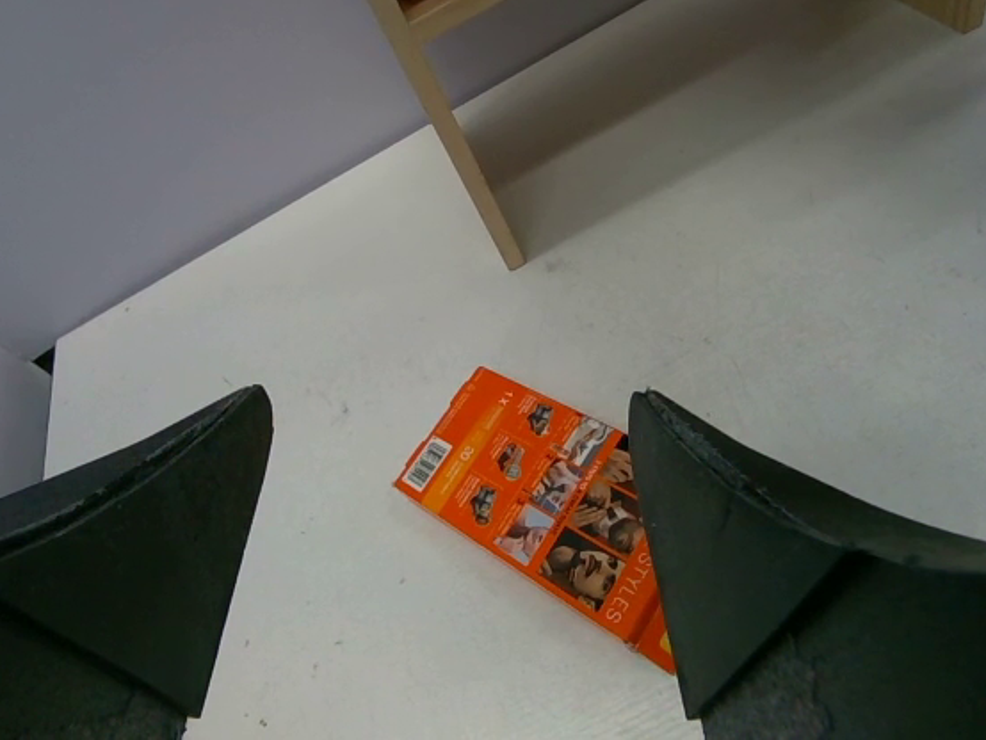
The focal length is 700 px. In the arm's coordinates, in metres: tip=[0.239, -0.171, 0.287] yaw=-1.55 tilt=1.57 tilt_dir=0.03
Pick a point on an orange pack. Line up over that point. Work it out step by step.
Orange pack: at (527, 474)
Where the gripper would land: (658, 680)
Gap right in the picture ~ -0.057 m
Gap up in the picture ~ 0.109 m
Picture right, in the arm's axes = (cos(yaw), sin(yaw)) = (cos(-1.55), sin(-1.55)) = (0.021, -1.000)
Picture up, in the arm's axes = (-sin(yaw), cos(yaw)) = (1.000, 0.021)
Move = gap right * picture right + gap up * picture up = -0.057 * (0.021, -1.000) + 0.109 * (1.000, 0.021) = (0.108, 0.059) m
Goal = tip + move = (0.239, -0.171) + (0.108, 0.059) = (0.347, -0.112) m
Length of the move = sqrt(0.108**2 + 0.059**2) = 0.123 m
Lined up to begin with (within 0.02 m)? 0.123 >= 0.02, so no
